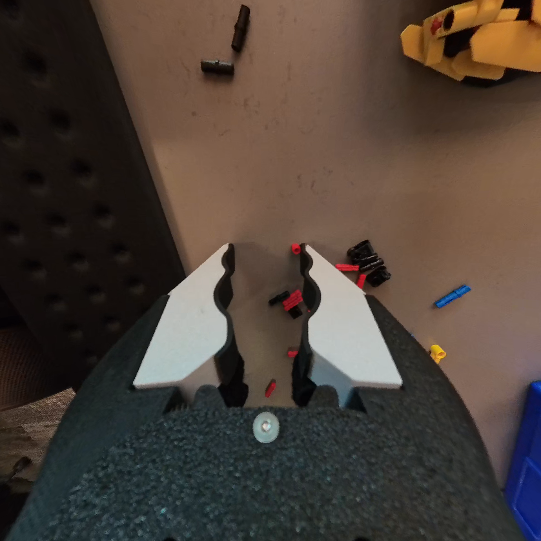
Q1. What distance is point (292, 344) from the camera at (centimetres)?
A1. approx. 18.4cm

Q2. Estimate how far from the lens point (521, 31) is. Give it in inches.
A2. approx. 3.5in

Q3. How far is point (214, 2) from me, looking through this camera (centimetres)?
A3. approx. 10.9cm

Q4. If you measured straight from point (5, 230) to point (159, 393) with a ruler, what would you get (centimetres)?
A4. approx. 13.9cm

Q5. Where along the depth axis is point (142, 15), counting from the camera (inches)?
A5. approx. 4.3in

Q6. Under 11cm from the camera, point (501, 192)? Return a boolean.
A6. false

